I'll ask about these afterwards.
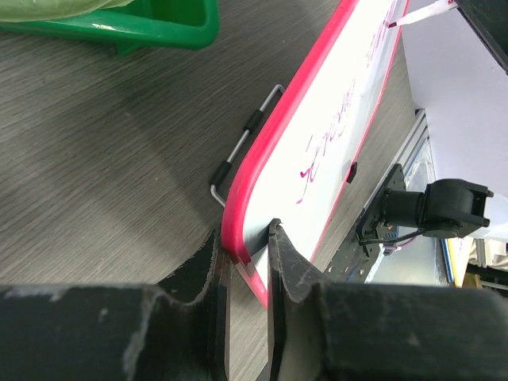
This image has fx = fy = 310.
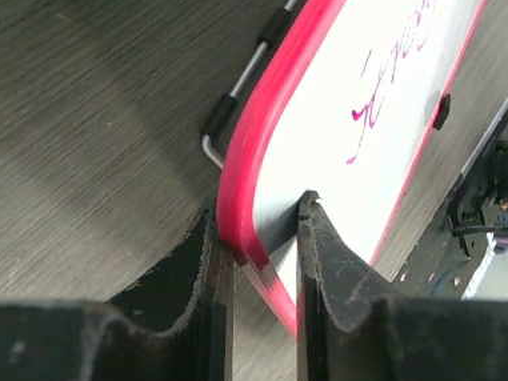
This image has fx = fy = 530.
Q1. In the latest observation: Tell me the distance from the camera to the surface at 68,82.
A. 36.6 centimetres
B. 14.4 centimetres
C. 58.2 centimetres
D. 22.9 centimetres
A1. D

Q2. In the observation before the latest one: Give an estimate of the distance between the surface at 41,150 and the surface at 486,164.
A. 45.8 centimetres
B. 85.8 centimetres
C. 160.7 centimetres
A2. B

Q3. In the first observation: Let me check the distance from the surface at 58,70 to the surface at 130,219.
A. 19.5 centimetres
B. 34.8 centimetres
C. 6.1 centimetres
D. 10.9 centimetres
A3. D

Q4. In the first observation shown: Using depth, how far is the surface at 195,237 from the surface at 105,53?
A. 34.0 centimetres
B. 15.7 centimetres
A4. B

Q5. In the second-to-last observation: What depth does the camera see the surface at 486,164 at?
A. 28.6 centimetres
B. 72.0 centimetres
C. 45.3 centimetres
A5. B

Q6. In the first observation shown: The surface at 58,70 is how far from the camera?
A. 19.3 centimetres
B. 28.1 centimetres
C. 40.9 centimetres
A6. A

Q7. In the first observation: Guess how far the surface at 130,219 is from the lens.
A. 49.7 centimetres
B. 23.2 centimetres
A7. B

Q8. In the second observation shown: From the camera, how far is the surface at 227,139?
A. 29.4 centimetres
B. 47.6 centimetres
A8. A

